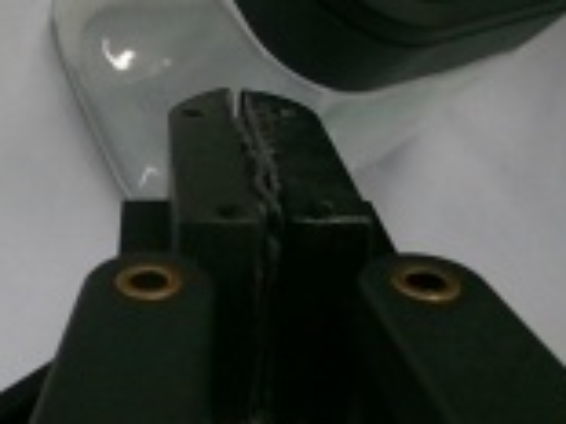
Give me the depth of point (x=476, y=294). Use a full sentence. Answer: Point (x=476, y=294) is at a depth of 0.08 m.
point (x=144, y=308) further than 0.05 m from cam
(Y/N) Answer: Y.
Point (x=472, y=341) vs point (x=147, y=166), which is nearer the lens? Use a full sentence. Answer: Of point (x=147, y=166) and point (x=472, y=341), the one nearer the lens is point (x=472, y=341).
